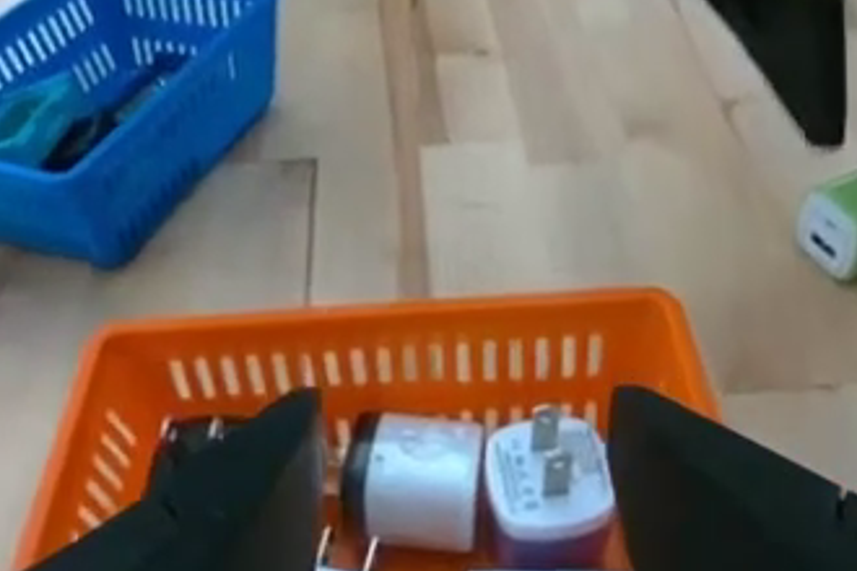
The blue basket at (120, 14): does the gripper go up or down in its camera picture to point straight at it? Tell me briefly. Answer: Up, in the image.
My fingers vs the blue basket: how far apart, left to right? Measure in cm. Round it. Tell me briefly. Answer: From here, 15 centimeters to the left.
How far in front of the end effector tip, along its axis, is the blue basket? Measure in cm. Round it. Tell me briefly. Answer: Roughly 33 centimeters ahead of the tips.
